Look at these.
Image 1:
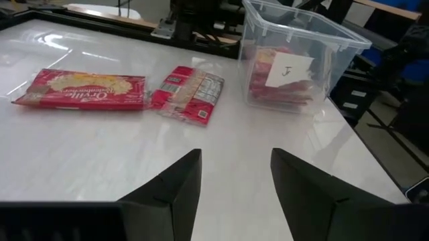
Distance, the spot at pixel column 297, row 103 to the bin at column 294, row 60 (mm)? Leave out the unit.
97
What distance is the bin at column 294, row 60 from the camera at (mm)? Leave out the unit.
339
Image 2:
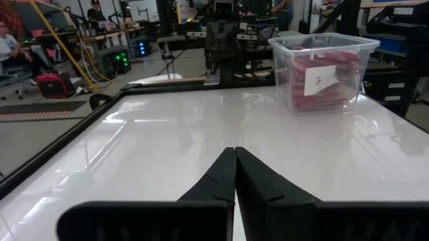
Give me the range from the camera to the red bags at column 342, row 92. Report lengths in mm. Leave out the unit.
475
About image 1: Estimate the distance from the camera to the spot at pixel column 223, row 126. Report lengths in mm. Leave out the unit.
341
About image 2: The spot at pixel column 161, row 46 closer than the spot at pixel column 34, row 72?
yep
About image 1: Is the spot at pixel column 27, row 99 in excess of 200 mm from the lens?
yep
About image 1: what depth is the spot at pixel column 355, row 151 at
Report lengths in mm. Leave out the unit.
356
